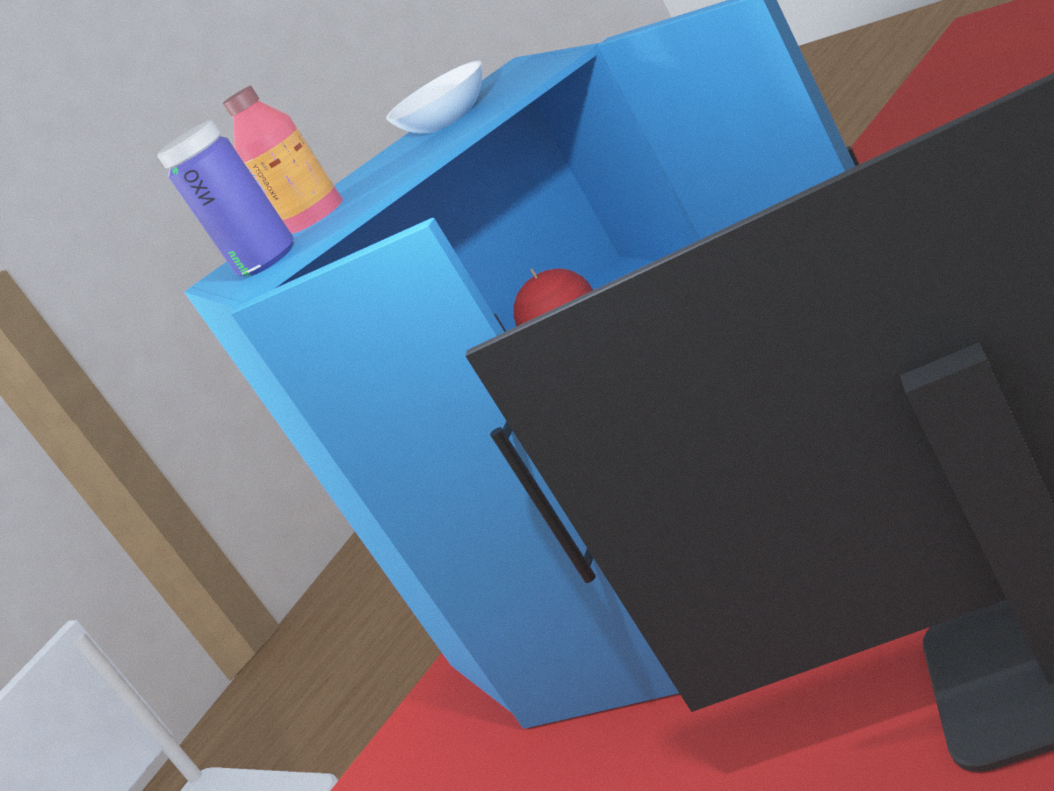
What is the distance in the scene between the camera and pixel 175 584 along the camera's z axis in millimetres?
3793

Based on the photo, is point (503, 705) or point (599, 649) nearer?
point (599, 649)

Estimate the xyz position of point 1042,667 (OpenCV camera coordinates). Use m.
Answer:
(0.373, 0.197, 0.998)

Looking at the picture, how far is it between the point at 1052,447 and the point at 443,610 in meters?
0.56

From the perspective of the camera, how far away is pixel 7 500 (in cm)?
347.5

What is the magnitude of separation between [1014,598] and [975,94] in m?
1.26

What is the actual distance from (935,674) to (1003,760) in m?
0.11

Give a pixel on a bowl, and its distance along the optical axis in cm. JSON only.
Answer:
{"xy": [442, 106], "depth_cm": 126.4}

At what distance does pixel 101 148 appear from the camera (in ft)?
12.56

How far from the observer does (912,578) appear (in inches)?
39.52

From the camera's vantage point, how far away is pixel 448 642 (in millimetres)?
1380

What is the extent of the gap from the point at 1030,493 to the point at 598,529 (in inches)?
11.82

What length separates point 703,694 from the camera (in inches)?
42.26

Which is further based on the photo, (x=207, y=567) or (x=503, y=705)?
(x=207, y=567)

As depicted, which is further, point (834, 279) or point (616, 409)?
point (616, 409)

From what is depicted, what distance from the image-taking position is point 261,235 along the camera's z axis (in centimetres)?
117.5

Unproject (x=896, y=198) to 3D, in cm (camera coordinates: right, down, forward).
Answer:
(23.3, -12.4, 86.9)

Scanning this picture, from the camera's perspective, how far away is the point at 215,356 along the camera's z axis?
4.01 m
